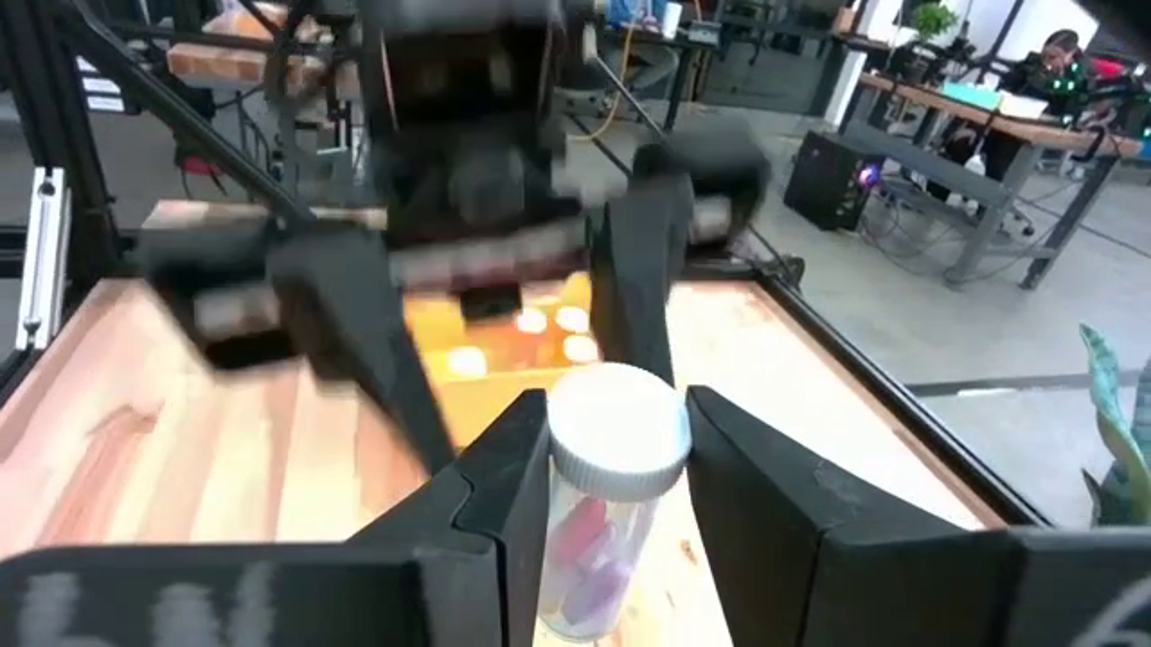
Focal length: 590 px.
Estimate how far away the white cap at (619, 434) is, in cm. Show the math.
Real size: about 2.5 cm
Edges: (610, 363), (629, 502)
Size in pixels = sqrt((629 - 610)^2 + (502 - 363)^2) = 140 px
Distance from the camera = focal length * real size / size in pixels = 590 * 2.5 / 140 = 10.5 cm
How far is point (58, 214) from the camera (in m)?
0.478
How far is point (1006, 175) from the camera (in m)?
2.777
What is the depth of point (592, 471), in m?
0.092
